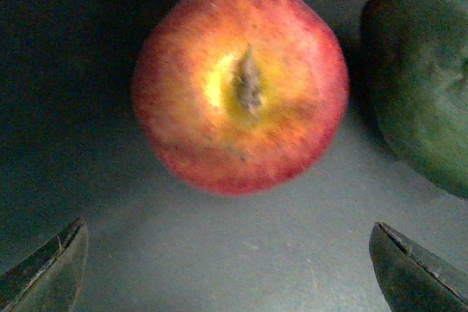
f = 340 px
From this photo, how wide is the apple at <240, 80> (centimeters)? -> approximately 6.6 cm
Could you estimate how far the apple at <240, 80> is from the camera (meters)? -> approximately 0.096 m
